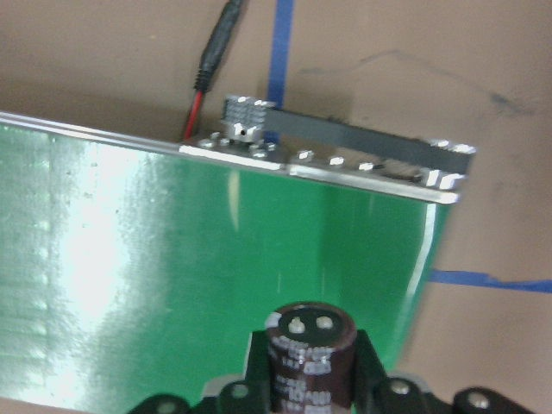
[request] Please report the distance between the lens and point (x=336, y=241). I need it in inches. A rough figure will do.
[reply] 7
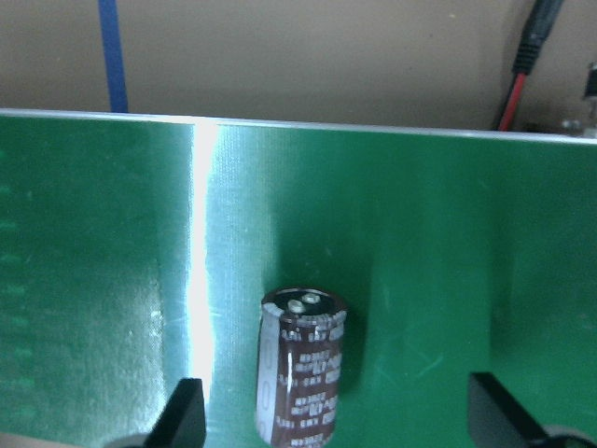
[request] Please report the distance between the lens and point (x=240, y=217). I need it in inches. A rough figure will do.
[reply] 6
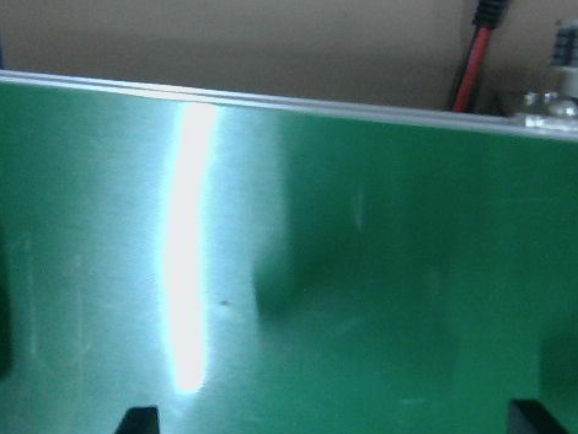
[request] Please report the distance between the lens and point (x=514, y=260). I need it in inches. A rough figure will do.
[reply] 6
